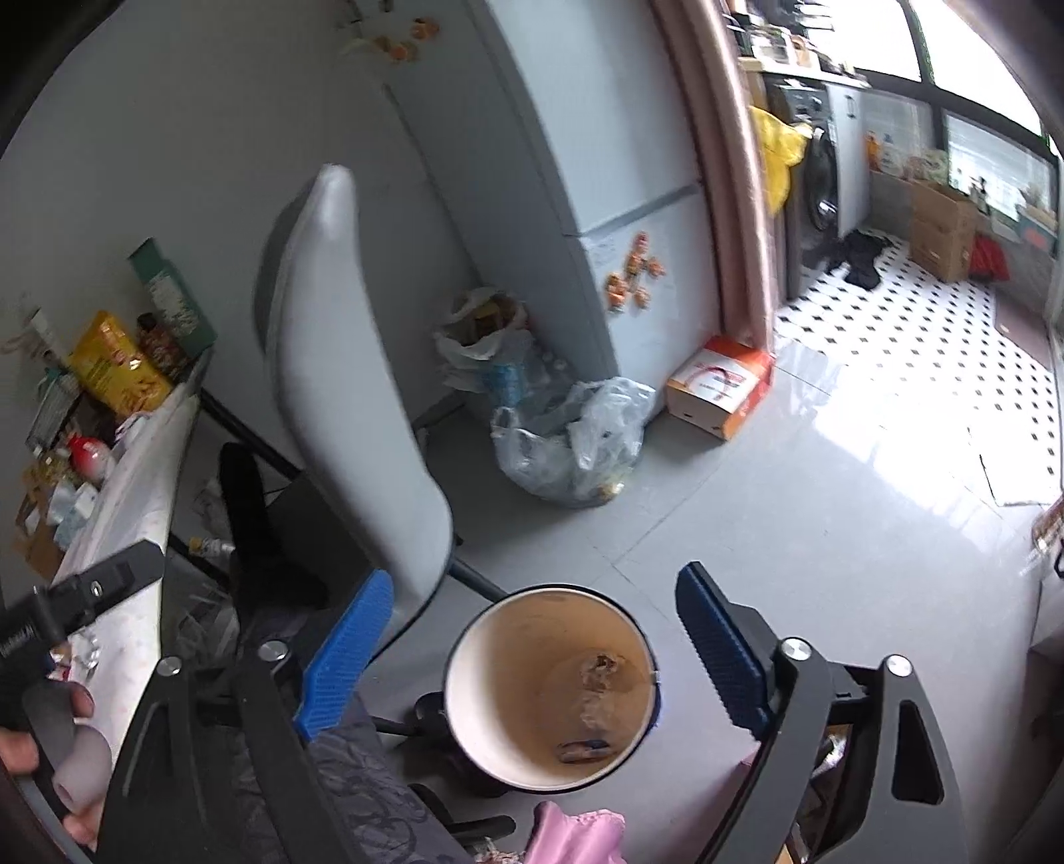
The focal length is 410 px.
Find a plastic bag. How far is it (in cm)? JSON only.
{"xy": [574, 454], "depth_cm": 87.0}
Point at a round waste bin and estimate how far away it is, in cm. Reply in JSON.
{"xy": [552, 676], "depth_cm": 57.0}
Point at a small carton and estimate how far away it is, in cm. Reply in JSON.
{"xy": [725, 379], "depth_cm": 95.8}
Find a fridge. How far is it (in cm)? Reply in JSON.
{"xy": [544, 115], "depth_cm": 50.5}
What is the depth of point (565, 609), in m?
0.47
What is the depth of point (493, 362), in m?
0.93
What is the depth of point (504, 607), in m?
0.45
